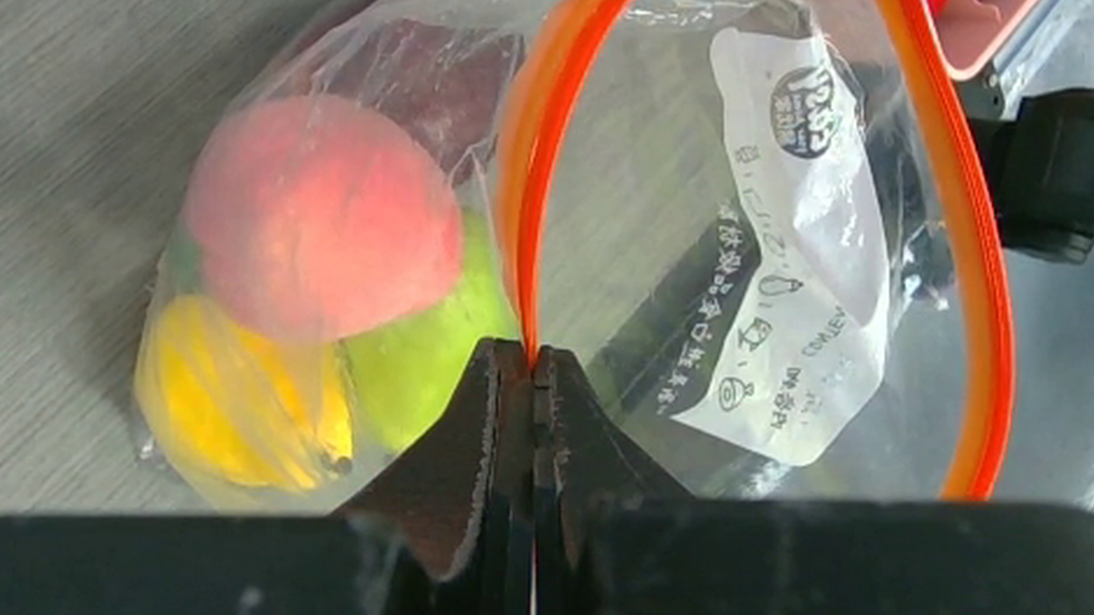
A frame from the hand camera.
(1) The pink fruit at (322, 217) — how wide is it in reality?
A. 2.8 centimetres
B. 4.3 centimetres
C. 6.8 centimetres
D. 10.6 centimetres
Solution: C
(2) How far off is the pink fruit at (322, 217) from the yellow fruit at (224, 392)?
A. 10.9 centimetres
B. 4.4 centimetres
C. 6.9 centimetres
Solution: C
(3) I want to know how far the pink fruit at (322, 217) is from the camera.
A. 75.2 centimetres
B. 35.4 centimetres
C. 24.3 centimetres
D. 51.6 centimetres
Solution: C
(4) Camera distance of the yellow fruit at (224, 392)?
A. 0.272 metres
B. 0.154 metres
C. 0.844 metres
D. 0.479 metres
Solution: A
